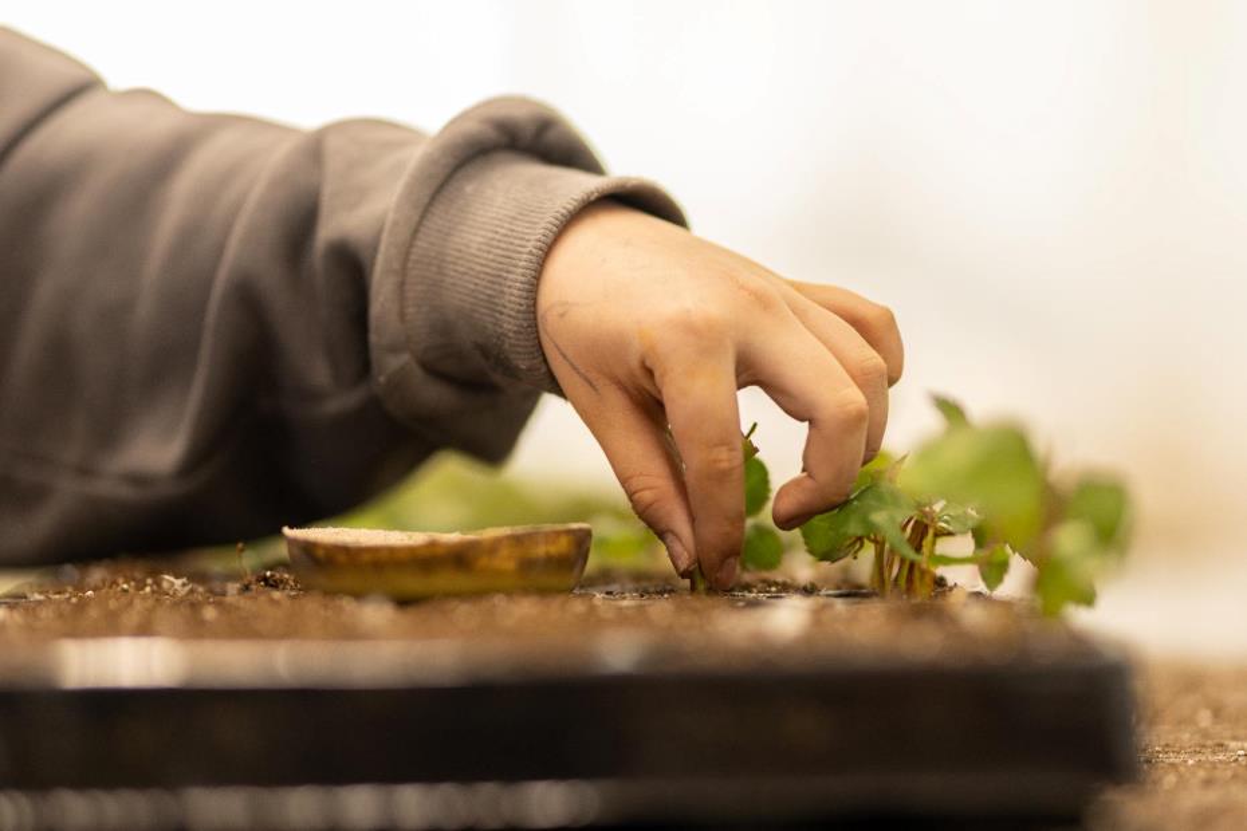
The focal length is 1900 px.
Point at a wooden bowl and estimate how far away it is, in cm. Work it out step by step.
Pixel: (440, 560)
Edges: (290, 560), (587, 558)
Span in pixels = √((587 − 290)² + (560 − 558)²) = 297 px
True span ≈ 7.8 cm
Distance = focal length × true span / span in pixels = 1900 × 7.8 / 297 = 49.9 cm
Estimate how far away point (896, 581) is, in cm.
56.6
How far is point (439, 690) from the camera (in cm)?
39.4
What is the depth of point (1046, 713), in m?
0.394
